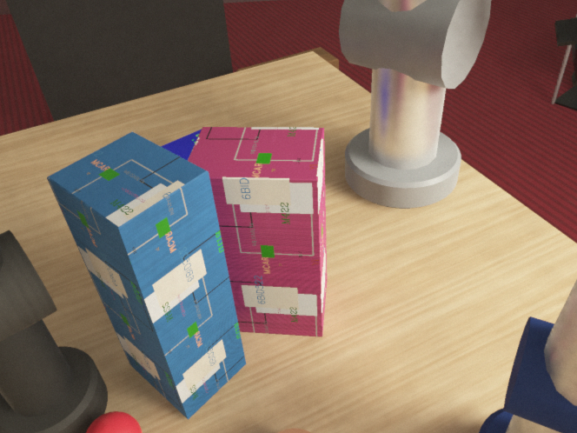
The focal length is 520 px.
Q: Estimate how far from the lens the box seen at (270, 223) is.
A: ~14.4 inches
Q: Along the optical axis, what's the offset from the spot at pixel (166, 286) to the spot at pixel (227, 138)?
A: ~2.6 inches
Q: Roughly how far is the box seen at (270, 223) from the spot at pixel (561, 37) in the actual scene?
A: ~12.5 inches
